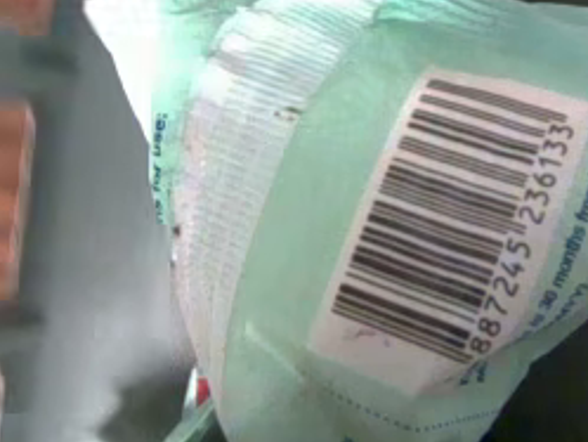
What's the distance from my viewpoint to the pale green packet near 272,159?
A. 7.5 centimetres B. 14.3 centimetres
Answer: A
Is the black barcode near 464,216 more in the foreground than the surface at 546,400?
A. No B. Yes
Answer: B
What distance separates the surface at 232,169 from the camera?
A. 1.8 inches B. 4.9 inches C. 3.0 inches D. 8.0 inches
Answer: C
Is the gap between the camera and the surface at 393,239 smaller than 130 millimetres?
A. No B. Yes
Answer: B
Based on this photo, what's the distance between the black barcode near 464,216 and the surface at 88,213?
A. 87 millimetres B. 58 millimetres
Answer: B
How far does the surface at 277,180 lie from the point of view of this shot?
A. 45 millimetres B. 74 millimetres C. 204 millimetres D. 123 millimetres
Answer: B
